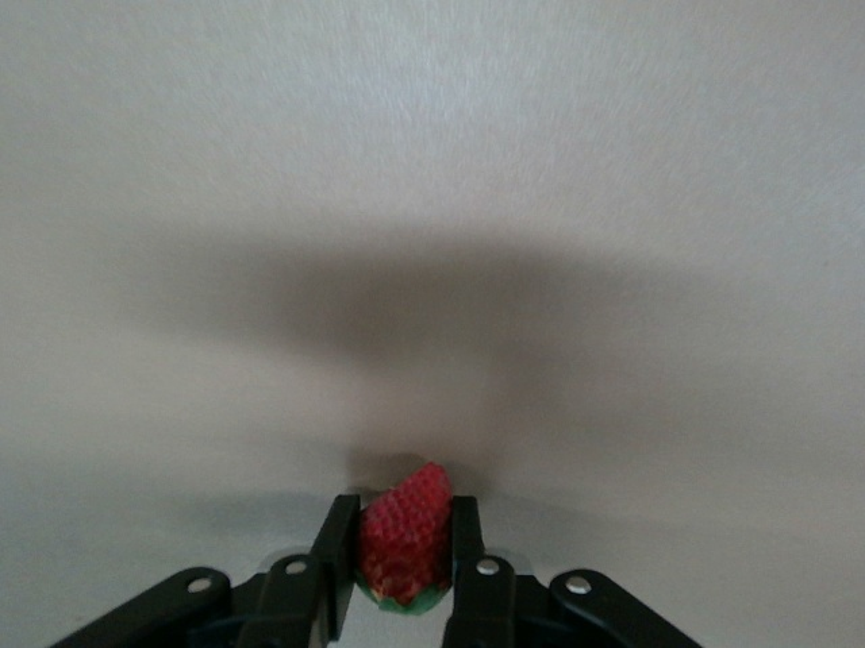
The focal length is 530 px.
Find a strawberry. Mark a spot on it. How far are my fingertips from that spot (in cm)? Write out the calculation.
Where the fingertips would meet: at (403, 527), depth: about 16.4 cm
Strawberry: at (403, 547), depth: about 13.3 cm
Forward = object depth - fingertip depth = 13.3 - 16.4 = -3.1 cm
Right of the fingertips: about 0.2 cm
Down from the fingertips: about -0.7 cm
Total distance = sqrt(forward^2 + right^2 + down^2) = sqrt((-3.1)^2 + 0.2^2 + (-0.7)^2) = 3.2 cm
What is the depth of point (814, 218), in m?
0.133
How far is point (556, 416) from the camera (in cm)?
14.9
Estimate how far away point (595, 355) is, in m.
0.144
